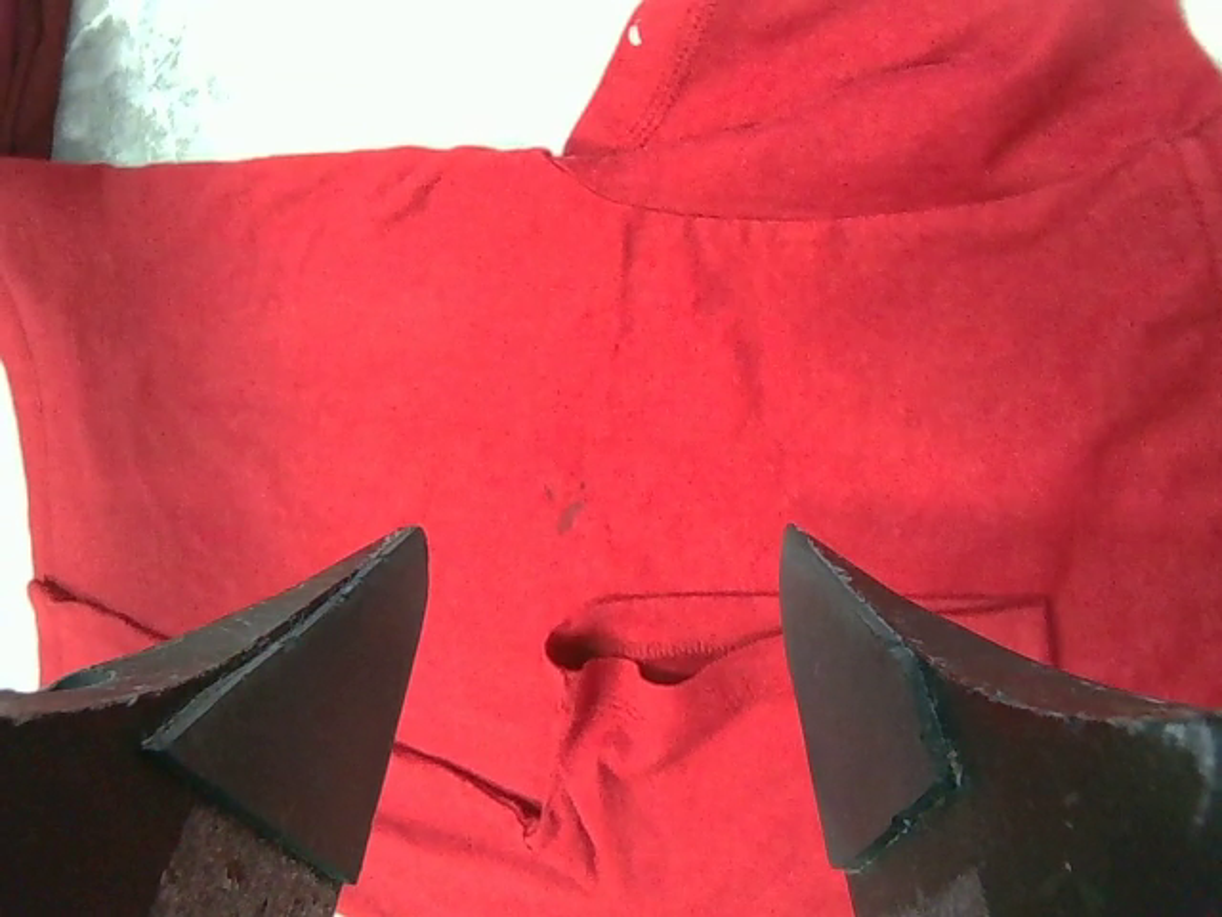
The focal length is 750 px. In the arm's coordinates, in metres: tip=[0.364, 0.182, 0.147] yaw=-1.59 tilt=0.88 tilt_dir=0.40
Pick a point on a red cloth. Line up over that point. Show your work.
Red cloth: pixel (764, 287)
Where the gripper would land: (785, 475)
Error right in the picture ≈ -0.007 m
Error up in the picture ≈ 0.066 m
Picture right, in the arm's axes = (cos(yaw), sin(yaw)) = (cos(-1.59), sin(-1.59)) = (-0.019, -1.000)
Picture up, in the arm's axes = (-sin(yaw), cos(yaw)) = (1.000, -0.019)
Move = error right × picture right + error up × picture up = -0.007 × (-0.019, -1.000) + 0.066 × (1.000, -0.019) = (0.066, 0.006) m
Target = tip + move = (0.364, 0.182) + (0.066, 0.006) = (0.430, 0.188) m
Distance to move = √(0.066² + 0.006²) = 0.066 m
Lined up before moving (within 0.02 m)? 0.066 ≥ 0.02, so no
